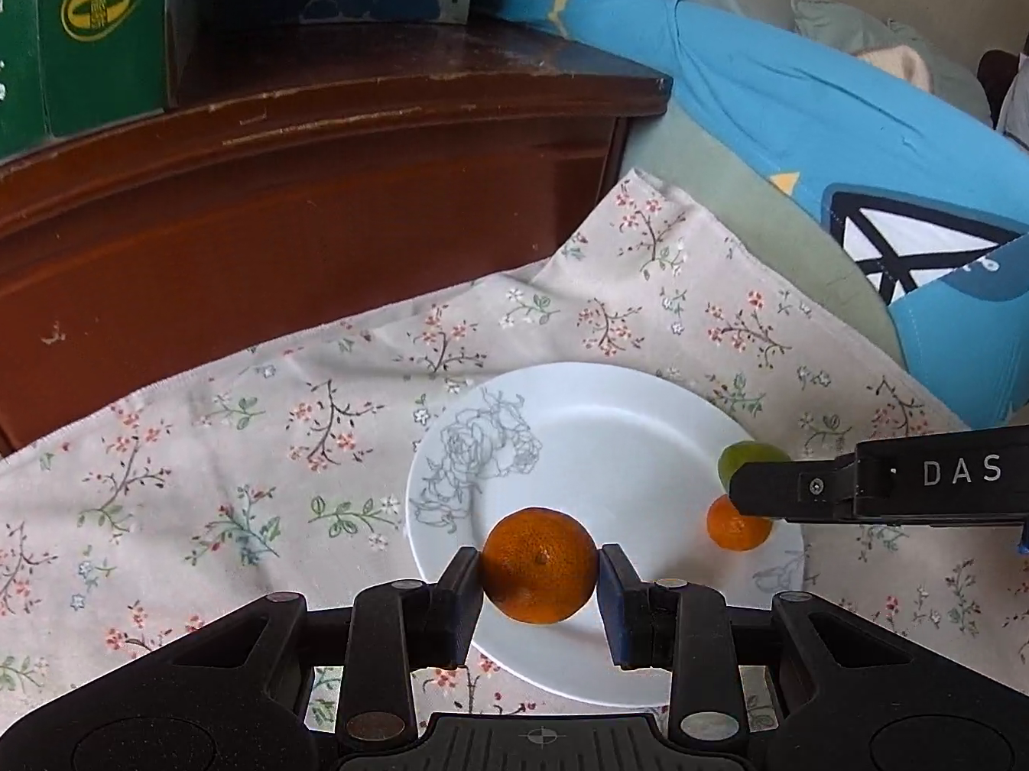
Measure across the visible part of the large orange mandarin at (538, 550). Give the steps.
Actual span ≈ 3.1 cm
Opposite edges: (538, 507), (538, 625)
Apparent span = 625 - 507 = 118 px
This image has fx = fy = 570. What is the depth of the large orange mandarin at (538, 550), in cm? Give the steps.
Distance = focal length · actual span / apparent span = 570 · 3.1 / 118 = 15.0 cm
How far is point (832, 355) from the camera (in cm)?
30.8
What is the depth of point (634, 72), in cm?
32.7
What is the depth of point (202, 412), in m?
0.279
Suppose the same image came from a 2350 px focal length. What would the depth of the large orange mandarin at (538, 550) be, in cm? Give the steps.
Distance = focal length · actual span / apparent span = 2350 · 3.1 / 118 = 61.7 cm
